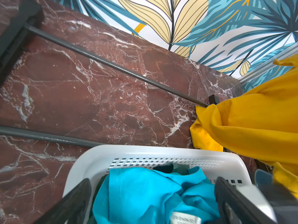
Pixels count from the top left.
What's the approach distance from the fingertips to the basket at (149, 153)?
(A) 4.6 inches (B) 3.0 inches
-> B
